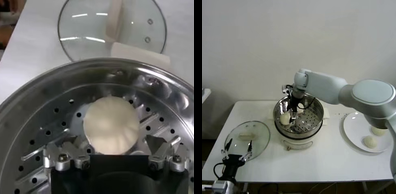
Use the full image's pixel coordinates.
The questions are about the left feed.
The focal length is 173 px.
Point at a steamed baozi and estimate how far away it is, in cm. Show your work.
Location: (110, 123)
Edge pixels: (82, 121), (139, 129)
Span in pixels = √((139 − 82)² + (129 − 121)²) = 58 px
Real span ≈ 7.6 cm
Depth = focal length × real span / span in pixels = 173 × 7.6 / 58 = 22.7 cm
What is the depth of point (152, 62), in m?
0.227
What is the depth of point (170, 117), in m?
0.254
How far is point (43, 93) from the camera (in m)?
0.218
